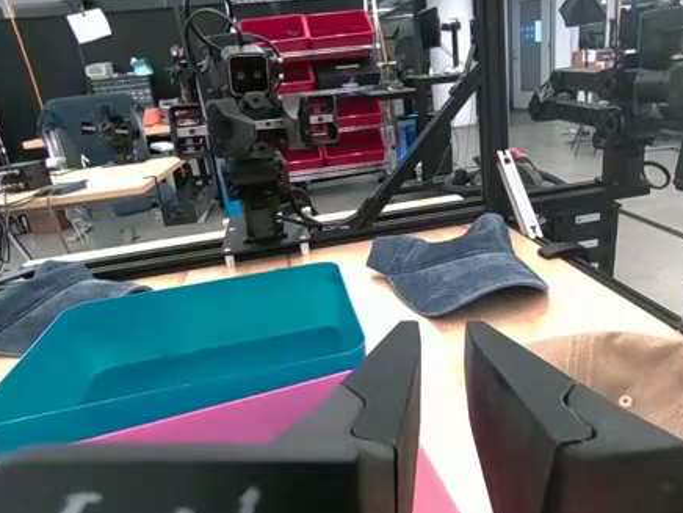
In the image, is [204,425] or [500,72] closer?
[204,425]

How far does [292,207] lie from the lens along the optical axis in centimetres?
80.0

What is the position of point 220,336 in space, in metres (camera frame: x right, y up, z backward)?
(-0.120, -0.080, -0.523)

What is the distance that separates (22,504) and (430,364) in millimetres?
432

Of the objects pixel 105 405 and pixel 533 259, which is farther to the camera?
pixel 533 259

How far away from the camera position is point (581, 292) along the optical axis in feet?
1.73

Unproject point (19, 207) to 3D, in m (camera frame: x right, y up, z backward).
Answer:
(-1.199, 0.182, -2.034)

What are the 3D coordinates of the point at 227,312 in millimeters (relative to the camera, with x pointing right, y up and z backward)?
(-111, -56, -518)

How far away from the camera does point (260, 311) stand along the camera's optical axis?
0.52 metres

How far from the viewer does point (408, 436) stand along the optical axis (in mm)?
73

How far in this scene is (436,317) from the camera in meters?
0.53

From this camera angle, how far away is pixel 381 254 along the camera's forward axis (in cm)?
64.2

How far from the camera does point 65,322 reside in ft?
1.53

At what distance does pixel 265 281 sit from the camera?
20.30 inches

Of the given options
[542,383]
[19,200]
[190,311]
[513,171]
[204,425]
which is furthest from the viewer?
[19,200]

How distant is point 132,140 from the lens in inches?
114.12

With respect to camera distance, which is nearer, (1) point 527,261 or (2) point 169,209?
(1) point 527,261

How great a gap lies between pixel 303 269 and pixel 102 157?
281.2cm

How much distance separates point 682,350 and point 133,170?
8.093ft

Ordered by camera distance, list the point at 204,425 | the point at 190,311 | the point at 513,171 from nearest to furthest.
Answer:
the point at 204,425
the point at 190,311
the point at 513,171

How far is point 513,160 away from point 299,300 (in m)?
0.44

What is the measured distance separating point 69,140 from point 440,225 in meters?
2.77

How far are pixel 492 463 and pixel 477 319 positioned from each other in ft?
1.45
